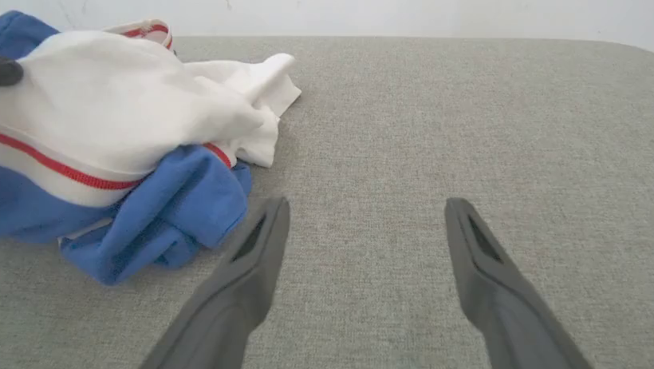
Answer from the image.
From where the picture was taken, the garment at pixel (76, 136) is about 17 centimeters away.
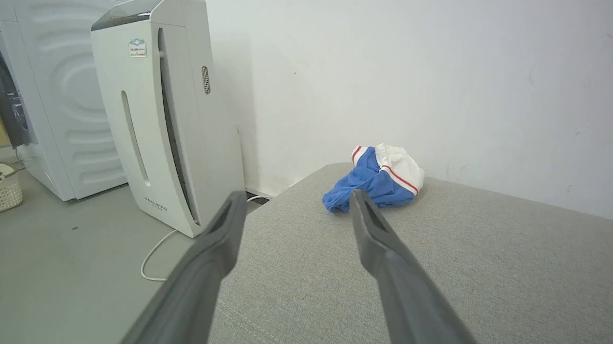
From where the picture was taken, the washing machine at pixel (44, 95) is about 99 centimeters away.
